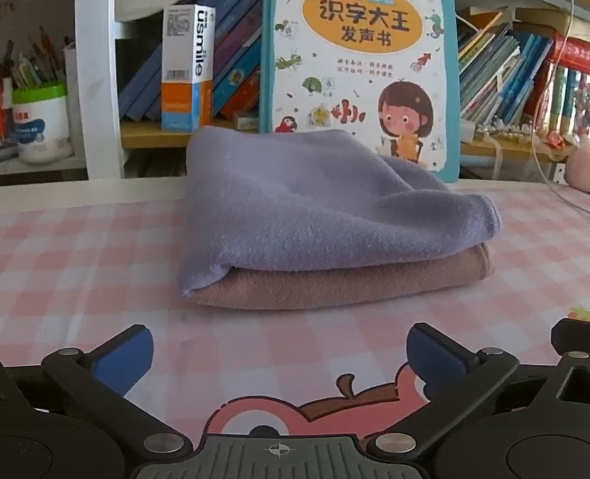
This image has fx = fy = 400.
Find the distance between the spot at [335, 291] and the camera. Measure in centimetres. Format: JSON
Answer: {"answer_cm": 21.9}
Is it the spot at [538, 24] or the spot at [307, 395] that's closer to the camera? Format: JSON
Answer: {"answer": "spot at [307, 395]"}
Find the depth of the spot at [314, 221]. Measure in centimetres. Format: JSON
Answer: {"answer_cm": 20.1}
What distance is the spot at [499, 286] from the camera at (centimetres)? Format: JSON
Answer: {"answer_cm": 26.1}
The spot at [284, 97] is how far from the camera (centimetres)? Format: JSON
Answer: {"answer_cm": 40.1}
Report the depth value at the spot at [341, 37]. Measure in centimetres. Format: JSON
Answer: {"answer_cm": 39.8}
